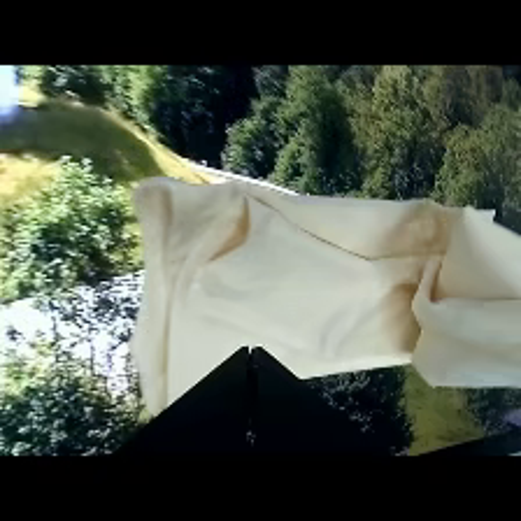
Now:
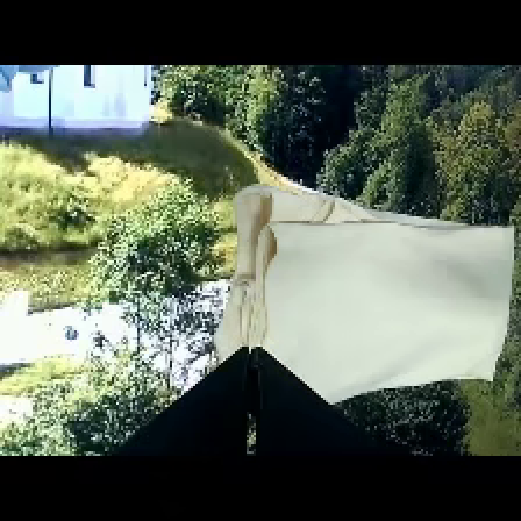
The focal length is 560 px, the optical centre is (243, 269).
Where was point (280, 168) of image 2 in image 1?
[179, 149]
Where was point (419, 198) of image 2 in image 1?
[338, 171]
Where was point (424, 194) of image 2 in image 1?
[342, 166]
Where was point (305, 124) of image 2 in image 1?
[201, 98]
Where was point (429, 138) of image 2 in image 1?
[341, 104]
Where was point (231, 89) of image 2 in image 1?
[106, 66]
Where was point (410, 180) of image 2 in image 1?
[326, 152]
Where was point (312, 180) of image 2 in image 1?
[217, 160]
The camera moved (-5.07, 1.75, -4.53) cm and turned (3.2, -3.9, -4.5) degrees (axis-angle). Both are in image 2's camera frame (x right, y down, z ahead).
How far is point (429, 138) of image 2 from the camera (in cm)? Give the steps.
In image 1: (341, 104)
Lens distortion: small
Without the rotation = (341, 104) rotated by (-3.2, 3.9, 4.5) degrees = (391, 145)
Parallax in x = 391 - 429 = -38 px
Pixels from centre = 391 - 243 = 148 px
Depth = (focal length · move right - pixels from centre · move ahead) / parallax = (560 · (-5.07) - 148 · (-4.53)) / (-38) = (-2839.2 - (-670.44)) / (-38) = -2168.76 / (-38) = 57.1 cm
